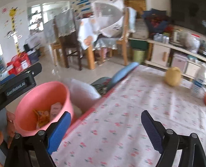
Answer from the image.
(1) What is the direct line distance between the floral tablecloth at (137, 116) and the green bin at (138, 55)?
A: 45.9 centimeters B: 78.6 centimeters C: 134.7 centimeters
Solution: C
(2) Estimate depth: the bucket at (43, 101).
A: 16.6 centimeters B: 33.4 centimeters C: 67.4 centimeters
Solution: B
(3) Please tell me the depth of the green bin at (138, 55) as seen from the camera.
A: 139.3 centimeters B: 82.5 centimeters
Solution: A
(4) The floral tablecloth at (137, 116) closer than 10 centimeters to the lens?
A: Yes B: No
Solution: B
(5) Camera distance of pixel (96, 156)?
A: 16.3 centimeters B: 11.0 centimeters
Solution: A
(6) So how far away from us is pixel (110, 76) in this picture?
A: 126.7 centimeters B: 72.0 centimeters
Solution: A
